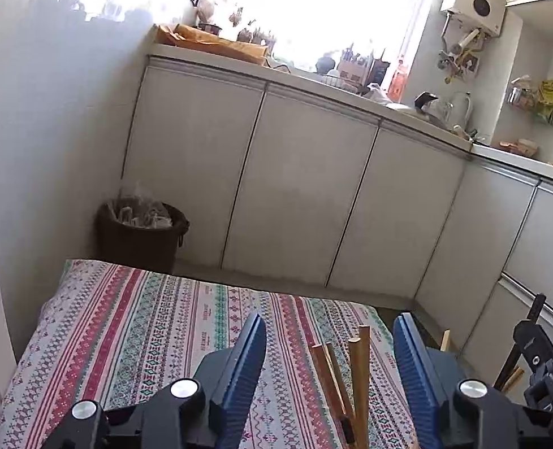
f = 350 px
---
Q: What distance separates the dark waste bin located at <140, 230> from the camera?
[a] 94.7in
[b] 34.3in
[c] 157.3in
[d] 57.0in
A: b
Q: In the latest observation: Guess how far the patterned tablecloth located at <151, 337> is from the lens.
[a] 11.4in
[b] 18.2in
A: b
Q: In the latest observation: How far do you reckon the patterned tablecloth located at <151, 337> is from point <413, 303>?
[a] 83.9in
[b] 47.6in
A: b
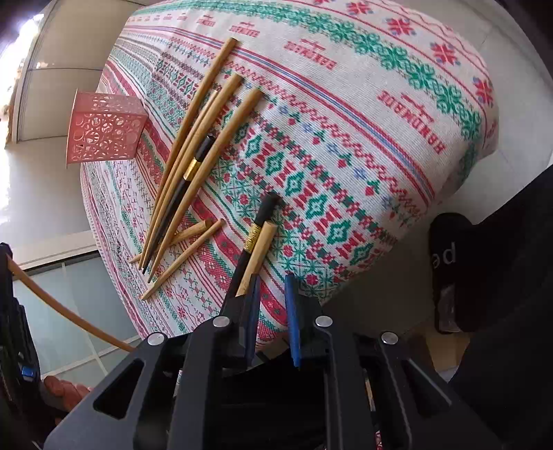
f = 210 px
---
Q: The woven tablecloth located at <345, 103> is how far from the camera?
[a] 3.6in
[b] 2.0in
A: a
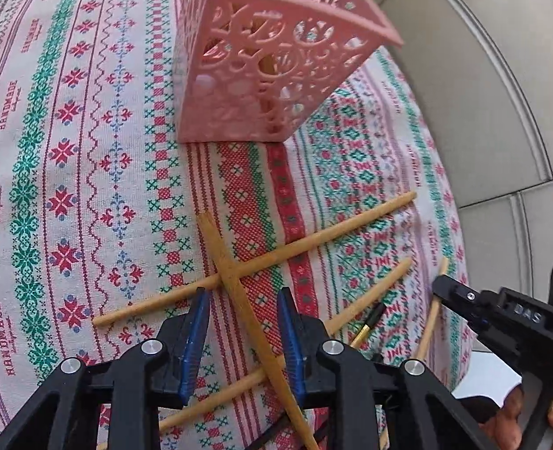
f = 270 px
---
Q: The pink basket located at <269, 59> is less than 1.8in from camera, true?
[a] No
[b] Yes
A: a
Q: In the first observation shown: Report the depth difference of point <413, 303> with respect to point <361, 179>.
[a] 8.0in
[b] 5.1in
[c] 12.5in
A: a
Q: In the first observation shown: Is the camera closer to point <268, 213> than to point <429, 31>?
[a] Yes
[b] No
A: a
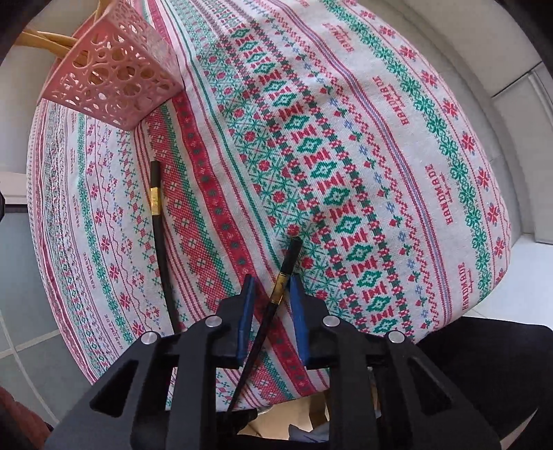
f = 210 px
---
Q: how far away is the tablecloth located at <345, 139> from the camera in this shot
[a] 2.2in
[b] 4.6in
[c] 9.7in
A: b
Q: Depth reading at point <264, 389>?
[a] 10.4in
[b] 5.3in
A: b
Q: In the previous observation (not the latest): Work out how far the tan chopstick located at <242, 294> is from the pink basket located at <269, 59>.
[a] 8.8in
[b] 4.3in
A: b
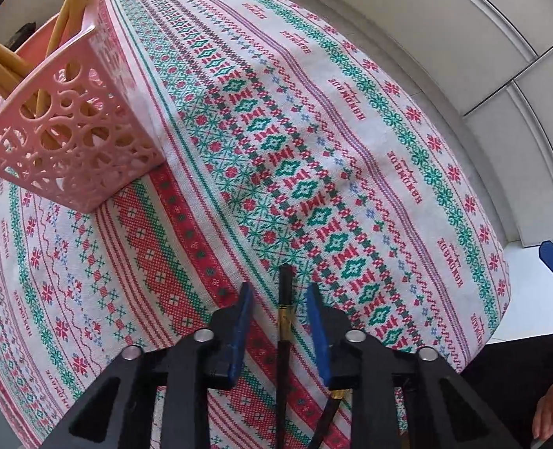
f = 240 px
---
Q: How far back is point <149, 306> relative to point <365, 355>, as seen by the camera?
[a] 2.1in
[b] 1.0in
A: a
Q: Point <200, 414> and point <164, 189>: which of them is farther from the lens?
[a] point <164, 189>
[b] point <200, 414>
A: a
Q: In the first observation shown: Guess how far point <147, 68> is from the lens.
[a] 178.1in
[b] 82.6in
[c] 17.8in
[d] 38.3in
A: d
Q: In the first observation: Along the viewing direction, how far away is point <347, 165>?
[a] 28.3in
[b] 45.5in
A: b
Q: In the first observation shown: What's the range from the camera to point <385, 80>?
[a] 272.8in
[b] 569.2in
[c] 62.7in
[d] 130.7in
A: c
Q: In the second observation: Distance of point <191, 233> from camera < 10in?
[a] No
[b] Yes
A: b
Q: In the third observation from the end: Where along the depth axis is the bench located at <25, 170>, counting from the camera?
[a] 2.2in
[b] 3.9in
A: b
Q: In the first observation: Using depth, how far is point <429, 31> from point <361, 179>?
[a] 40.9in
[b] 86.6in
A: a
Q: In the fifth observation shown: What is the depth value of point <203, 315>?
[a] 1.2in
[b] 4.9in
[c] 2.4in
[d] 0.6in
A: b
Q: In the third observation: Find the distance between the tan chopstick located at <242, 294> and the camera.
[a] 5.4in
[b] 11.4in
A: a
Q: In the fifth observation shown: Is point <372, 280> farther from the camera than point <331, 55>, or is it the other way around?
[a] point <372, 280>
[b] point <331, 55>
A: b
